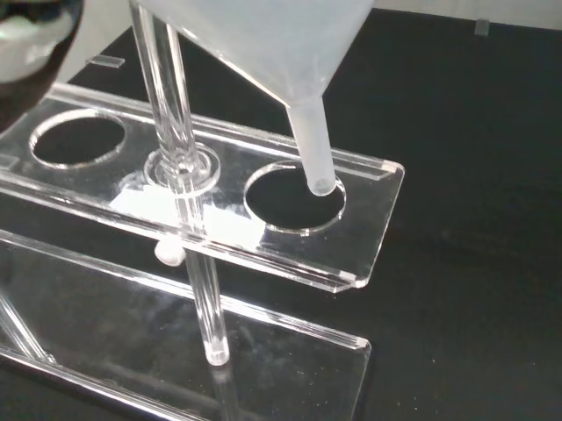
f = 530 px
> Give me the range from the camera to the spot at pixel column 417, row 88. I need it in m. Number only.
0.628
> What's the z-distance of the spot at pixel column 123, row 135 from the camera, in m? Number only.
0.273
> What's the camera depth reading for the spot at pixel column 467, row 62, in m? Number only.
0.669
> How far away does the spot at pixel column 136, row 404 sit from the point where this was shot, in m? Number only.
0.355
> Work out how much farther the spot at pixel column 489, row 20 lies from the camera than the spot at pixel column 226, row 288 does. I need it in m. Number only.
0.335
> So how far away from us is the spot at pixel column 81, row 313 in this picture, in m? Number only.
0.404
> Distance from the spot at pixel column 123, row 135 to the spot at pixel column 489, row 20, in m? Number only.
0.653
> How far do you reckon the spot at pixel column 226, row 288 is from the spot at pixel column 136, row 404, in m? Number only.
0.109
